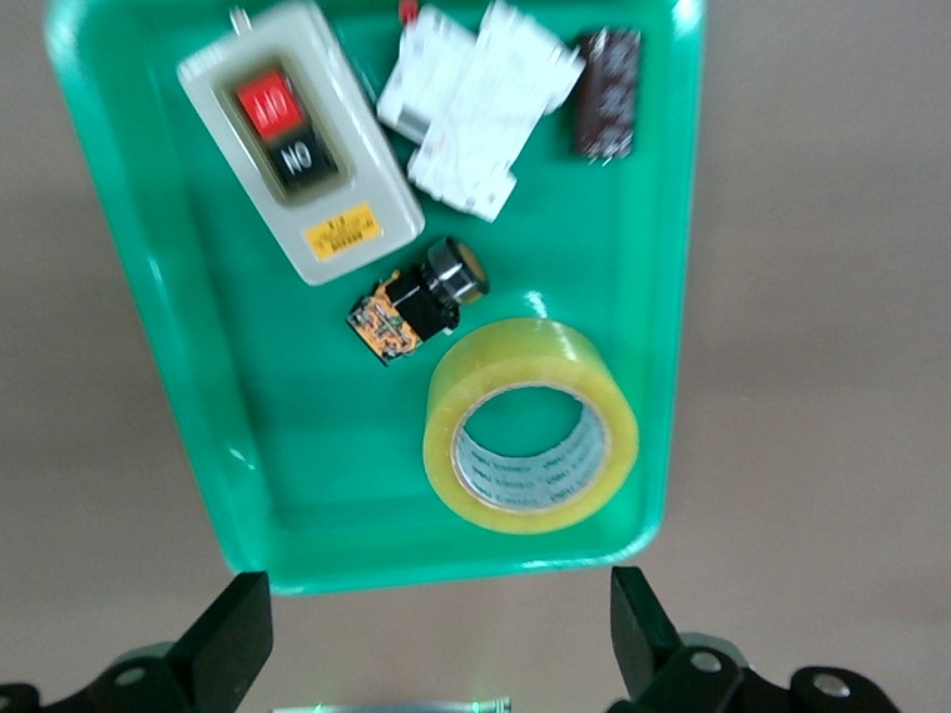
Work out how the tool tip must move in its own frame to touch the green tray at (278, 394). A rough figure will do. Say it as you would aloud.
left by four inches, up by one inch, forward by seven inches
how far from the tape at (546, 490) are the gripper tips right now
A rough figure will do. Say it as you would aloud.
seven inches
